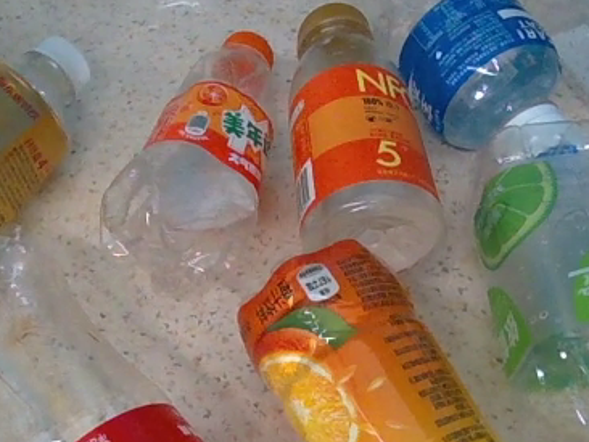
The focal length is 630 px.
| camera depth of pixel (24, 410) | 19.9 centimeters |
| pixel (264, 77) depth value | 32.3 centimeters |
| pixel (473, 102) camera depth | 29.6 centimeters |
| camera-to-pixel (171, 148) distance | 26.0 centimeters |
| camera-to-pixel (451, 167) distance | 33.1 centimeters |
| pixel (317, 113) camera depth | 27.7 centimeters |
| real distance pixel (451, 167) to pixel (317, 113) | 9.0 centimeters |
